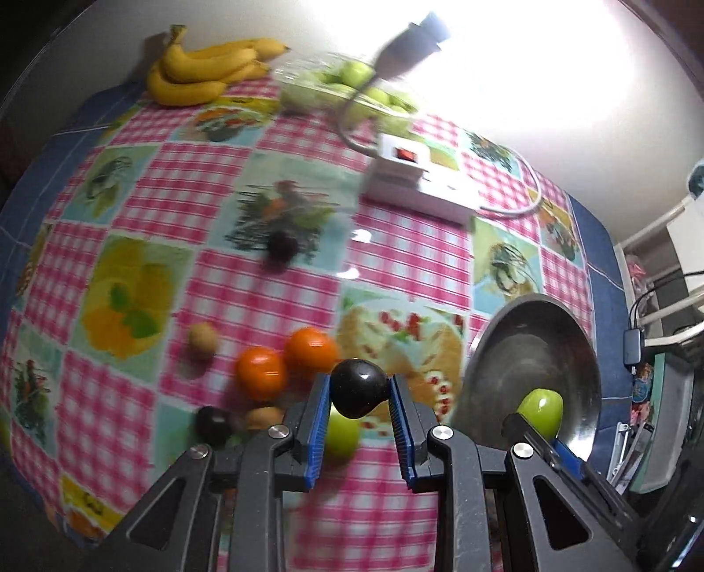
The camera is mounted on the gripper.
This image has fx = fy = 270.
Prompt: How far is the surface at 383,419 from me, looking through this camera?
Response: 188 mm.

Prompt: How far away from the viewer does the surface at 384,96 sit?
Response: 262 mm.

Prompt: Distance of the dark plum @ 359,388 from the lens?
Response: 109 mm.

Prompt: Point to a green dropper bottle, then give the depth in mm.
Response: This photo doesn't show any green dropper bottle.

